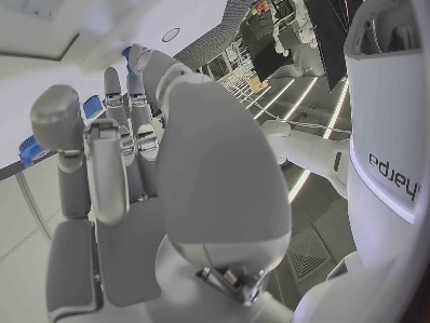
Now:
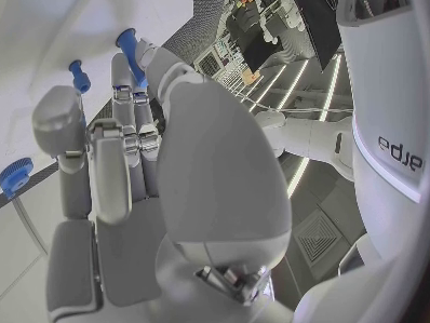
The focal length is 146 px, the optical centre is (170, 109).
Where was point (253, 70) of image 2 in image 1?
[261, 79]
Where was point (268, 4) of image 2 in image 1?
[283, 16]
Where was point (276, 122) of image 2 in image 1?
[281, 131]
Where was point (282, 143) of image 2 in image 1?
[285, 152]
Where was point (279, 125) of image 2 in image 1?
[284, 135]
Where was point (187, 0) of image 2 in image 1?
[219, 10]
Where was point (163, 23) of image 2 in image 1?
[197, 26]
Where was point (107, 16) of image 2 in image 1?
[161, 15]
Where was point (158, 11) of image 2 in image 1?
[196, 16]
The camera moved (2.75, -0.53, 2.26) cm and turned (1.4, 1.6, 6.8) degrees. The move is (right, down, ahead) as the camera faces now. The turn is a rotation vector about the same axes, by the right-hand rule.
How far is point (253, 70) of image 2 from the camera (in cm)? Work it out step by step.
Match in image 1: (261, 79)
Lens distortion: too large to triangulate
Depth by eye: about 247.5 cm
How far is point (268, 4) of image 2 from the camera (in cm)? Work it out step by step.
Match in image 1: (283, 16)
Lens distortion: too large to triangulate
Depth by eye: about 166.9 cm
